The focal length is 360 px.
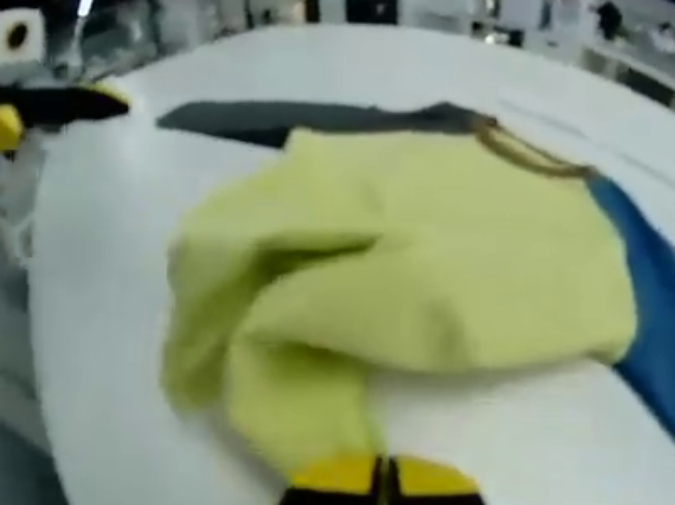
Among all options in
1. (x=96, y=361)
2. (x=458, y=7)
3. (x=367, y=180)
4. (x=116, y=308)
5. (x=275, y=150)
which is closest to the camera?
(x=96, y=361)

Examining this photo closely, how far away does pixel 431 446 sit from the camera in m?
0.126

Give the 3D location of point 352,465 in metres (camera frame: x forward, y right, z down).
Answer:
(0.094, 0.003, 0.065)

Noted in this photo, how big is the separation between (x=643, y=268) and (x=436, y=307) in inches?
7.04

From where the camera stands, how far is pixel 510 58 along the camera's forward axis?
28.28 inches

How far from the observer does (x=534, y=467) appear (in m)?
0.110

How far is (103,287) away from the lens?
0.724ft

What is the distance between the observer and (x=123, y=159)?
40.2 cm

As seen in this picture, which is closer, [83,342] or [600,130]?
[83,342]

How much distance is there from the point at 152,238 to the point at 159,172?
4.98 inches

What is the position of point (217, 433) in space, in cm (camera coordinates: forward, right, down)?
(13.9, -5.7, 8.0)

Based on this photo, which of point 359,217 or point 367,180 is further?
point 367,180

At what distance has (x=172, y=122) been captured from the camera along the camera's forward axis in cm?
47.5

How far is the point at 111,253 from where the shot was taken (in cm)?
24.9

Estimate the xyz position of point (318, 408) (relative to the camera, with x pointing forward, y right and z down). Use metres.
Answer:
(0.130, -0.008, 0.062)

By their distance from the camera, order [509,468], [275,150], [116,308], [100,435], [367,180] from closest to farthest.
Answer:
[509,468] < [100,435] < [116,308] < [367,180] < [275,150]

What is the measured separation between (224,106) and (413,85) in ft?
0.925

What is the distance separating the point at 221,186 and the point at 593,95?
693 millimetres

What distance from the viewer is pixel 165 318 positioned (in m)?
0.192

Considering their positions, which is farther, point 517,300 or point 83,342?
point 83,342

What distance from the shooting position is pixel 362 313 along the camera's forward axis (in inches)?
5.05

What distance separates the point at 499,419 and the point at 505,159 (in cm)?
23.9

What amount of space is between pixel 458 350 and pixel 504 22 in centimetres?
261.8
